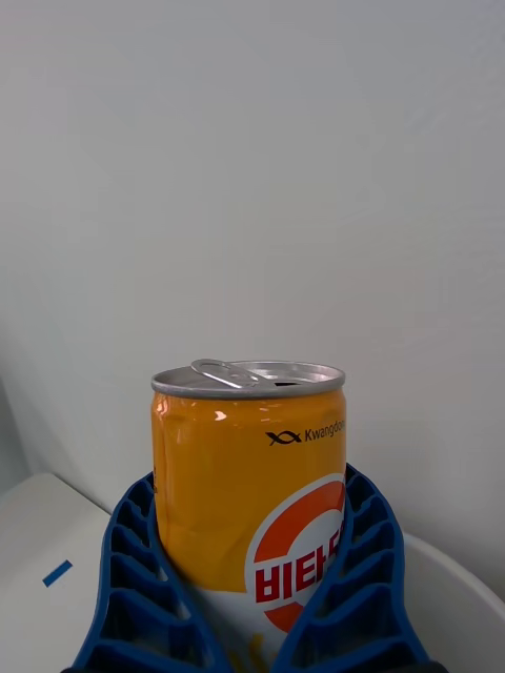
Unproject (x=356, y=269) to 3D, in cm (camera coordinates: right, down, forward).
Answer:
(5.4, -3.5, 21.2)

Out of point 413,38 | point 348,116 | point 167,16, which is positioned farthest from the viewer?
point 167,16

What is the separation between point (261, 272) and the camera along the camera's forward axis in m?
0.25

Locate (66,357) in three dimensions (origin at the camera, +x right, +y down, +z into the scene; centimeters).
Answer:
(-21.2, 2.3, 47.3)

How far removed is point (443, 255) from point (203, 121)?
14.9 cm

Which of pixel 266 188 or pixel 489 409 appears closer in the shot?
pixel 489 409

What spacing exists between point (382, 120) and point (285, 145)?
5.0cm

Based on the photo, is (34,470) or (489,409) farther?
(34,470)

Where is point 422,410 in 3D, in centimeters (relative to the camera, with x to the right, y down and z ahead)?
(9.1, 3.9, 21.9)

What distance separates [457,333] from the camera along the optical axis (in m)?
0.19

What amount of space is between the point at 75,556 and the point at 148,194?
51.2 centimetres

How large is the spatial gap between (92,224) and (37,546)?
0.50 m

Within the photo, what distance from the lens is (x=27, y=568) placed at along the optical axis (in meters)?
0.56

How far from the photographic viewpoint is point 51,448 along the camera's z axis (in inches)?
25.69

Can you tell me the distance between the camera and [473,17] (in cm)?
14.5

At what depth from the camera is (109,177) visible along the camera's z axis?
0.30 metres

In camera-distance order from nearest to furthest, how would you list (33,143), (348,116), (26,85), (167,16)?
1. (348,116)
2. (167,16)
3. (26,85)
4. (33,143)

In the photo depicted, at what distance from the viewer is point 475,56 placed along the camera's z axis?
0.489 ft

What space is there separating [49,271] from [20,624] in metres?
0.42

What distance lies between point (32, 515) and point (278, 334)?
608 millimetres

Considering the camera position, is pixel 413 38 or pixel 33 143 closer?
pixel 413 38

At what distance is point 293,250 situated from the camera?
23.1cm

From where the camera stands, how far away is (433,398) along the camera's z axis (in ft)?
0.70
